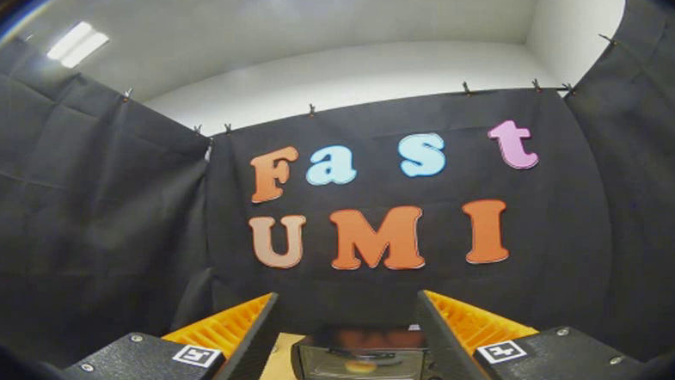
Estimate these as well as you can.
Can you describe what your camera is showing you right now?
I'm looking at a dark fabric backdrop clipped up around the area, with large colorful letters arranged on it in two rows. The tips of my gripper, with yellow-orange inner parts and black-and-white square tags, frame the bottom of the view. Between them is a dark appliance-like box with a glass front, and there is a pale wall and a bright ceiling light above the fabric.
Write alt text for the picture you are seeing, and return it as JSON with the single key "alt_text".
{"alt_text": "Wide-angle view from a gripper facing a black cloth backdrop with colorful letters spelling Fast UMI, with a dark glass-fronted box below."}
Can you tell how far point 322,22 is from the camera (m)? Round it.
Approximately 2.2 m.
I need to know: is point 533,116 over 0.46 m from the camera?
Yes.
Not the pixel distance, the real one: how far is the small square black-and-white marker @ 197,355 from point 533,116 (m)? Round it.
I'd say 1.4 m.
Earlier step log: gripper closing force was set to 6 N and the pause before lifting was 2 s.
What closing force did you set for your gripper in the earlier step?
I set the gripper closing force to 6 N.
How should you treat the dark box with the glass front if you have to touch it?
Approach it slowly and use light contact so that the glass front isn't knocked or scratched.
